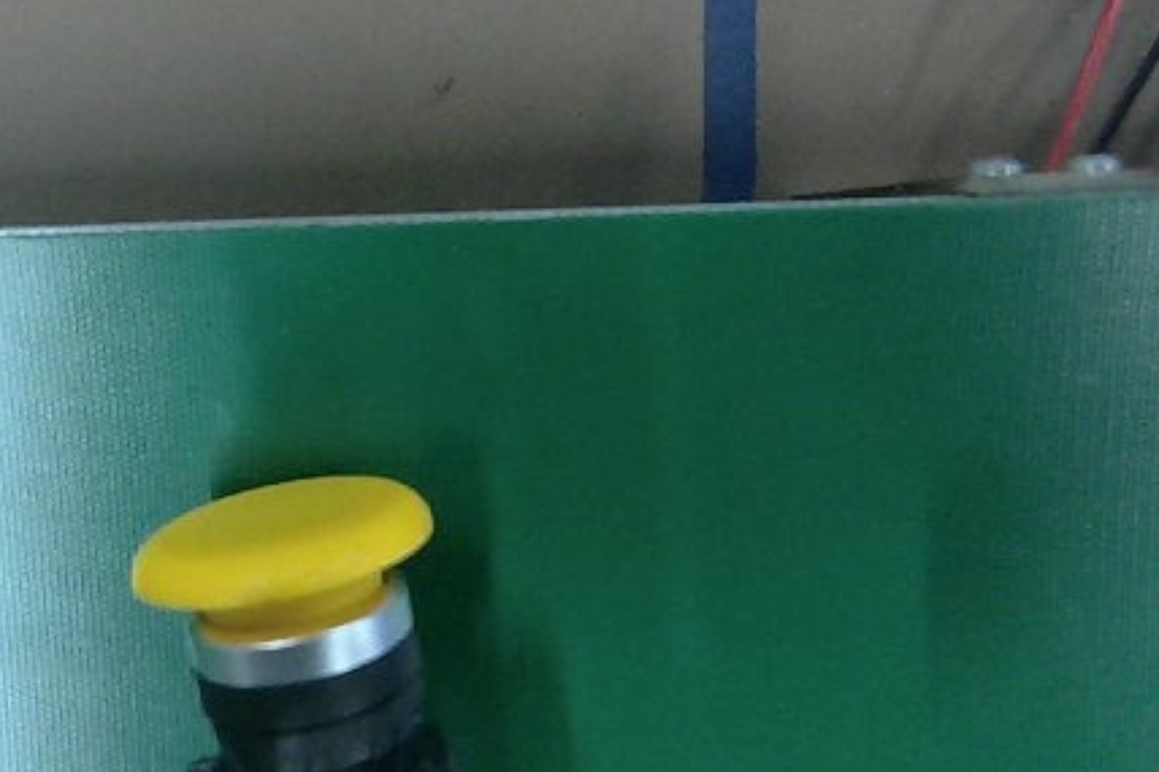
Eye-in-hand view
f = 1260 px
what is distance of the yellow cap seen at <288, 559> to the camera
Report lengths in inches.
6.3in
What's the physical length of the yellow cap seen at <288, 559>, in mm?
40mm
